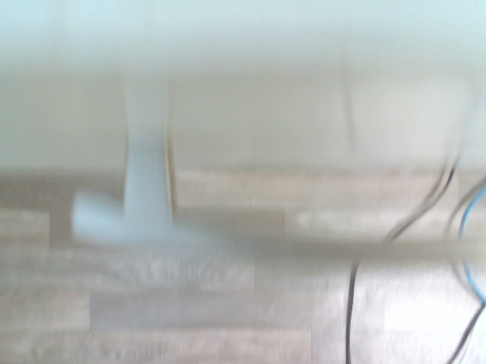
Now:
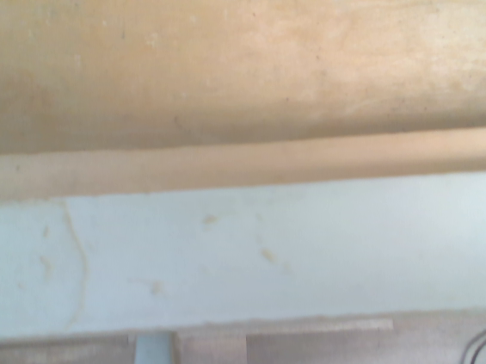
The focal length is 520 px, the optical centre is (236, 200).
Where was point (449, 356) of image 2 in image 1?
[433, 161]
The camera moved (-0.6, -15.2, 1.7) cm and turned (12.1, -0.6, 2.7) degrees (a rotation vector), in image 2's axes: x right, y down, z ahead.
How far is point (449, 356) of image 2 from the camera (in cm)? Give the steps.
In image 1: (433, 161)
Lens distortion: small
Corrected for the turn = (433, 161) rotated by (-12.1, 0.6, -2.7) degrees = (441, 262)
Disparity in y = 262 - 356 = -94 px
Pixels from centre = 262 - 200 = 62 px
Depth = (focal length * move down - pixels from centre * move ahead) / disparity = (520 * (-15.2) - 62 * 1.7) / (-94) = (-7904 - 105.4) / (-94) = -8009.4 / (-94) = 85.2 cm
